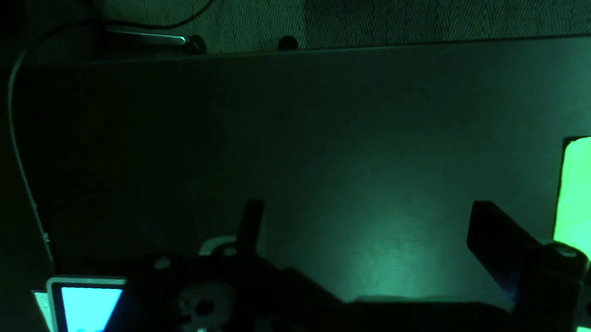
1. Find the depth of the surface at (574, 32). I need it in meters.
1.020
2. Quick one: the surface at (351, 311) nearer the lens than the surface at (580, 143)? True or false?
True.
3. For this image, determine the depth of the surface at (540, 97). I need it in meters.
0.406
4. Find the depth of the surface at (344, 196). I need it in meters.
0.501
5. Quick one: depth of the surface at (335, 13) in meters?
1.137
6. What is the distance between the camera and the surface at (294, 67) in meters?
0.450
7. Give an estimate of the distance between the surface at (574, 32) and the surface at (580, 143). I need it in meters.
0.819
